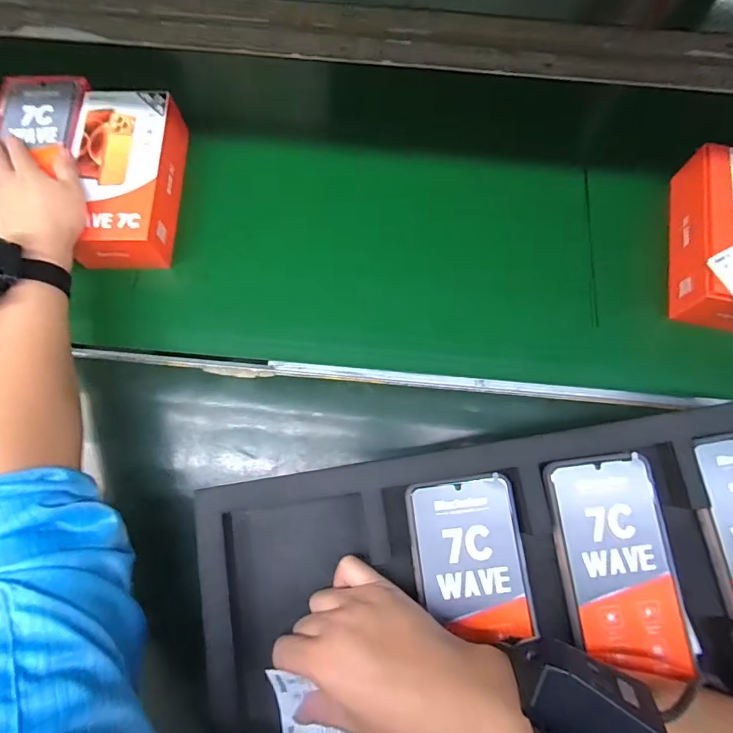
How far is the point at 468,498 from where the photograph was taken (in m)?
0.329

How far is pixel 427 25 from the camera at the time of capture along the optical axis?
58.3 centimetres

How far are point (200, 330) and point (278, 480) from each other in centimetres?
45.9

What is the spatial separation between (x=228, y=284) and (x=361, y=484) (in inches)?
20.33

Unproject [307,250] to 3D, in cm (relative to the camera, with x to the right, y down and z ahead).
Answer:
(-10.0, -19.7, 75.2)

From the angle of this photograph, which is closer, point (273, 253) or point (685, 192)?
point (685, 192)

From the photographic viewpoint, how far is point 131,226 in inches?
17.03

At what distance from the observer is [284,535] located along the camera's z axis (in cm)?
33.7

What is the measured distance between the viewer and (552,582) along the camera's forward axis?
32.2 centimetres

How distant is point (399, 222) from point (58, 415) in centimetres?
54.0

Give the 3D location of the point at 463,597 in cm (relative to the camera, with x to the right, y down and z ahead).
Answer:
(6.9, 16.3, 31.5)

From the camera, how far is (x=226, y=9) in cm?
58.2

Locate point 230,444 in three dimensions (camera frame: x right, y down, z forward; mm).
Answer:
(-131, 75, 427)

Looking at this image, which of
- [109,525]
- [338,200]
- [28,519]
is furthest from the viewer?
[338,200]

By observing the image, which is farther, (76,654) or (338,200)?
(338,200)

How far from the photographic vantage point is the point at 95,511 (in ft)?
1.015

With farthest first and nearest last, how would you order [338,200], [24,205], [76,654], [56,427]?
[338,200] > [24,205] > [56,427] > [76,654]

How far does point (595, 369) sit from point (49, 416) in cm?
54.4

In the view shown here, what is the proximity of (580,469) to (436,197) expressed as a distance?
1.581 ft

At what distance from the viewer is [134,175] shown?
44.6 cm

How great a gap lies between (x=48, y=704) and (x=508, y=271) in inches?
23.66

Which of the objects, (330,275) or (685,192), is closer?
(685,192)

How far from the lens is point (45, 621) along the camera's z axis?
24.4 centimetres
